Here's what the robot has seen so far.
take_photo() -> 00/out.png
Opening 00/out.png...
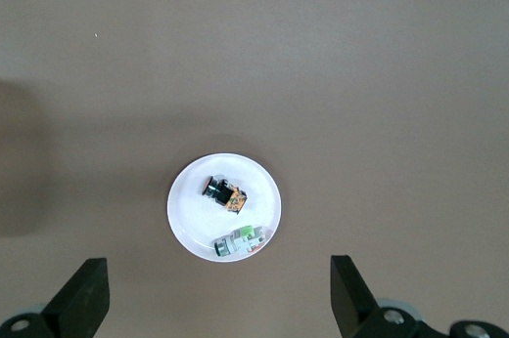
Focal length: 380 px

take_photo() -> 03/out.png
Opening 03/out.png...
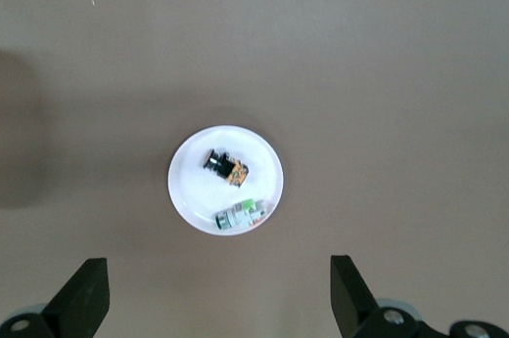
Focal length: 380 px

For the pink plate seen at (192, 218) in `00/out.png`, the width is 187 mm.
